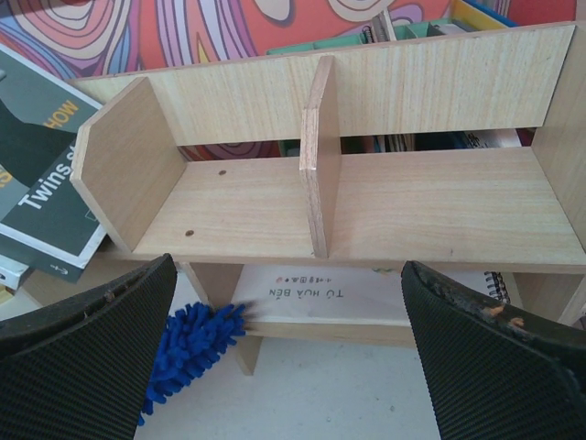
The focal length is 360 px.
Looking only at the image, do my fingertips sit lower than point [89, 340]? no
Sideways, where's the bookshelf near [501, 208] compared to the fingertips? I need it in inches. right by 6.8
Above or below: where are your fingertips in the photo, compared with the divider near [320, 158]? below
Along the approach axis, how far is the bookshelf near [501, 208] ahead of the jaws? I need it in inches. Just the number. 4.6
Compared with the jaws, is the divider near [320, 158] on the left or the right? right
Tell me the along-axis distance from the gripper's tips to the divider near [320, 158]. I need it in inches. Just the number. 4.5
